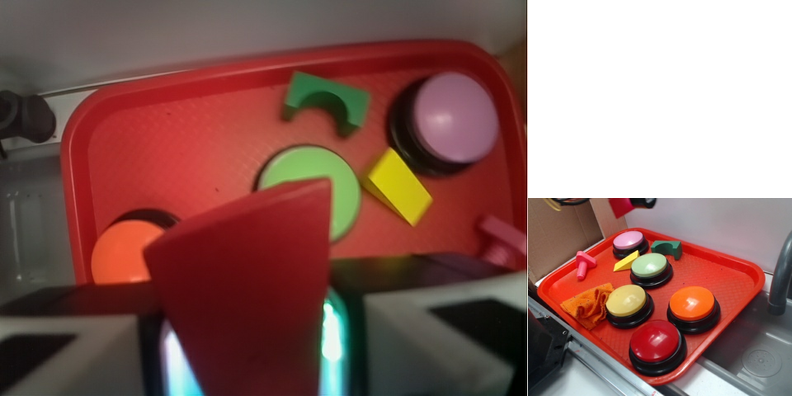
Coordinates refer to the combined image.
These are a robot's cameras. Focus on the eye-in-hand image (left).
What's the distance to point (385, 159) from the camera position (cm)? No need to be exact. Around 21 cm
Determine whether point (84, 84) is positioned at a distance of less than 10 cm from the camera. Nope
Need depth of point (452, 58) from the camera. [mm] Around 225 mm
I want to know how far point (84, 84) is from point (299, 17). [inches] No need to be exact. Around 8 in
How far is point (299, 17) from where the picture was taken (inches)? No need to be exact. Around 8 in
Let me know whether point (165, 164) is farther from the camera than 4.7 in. Yep
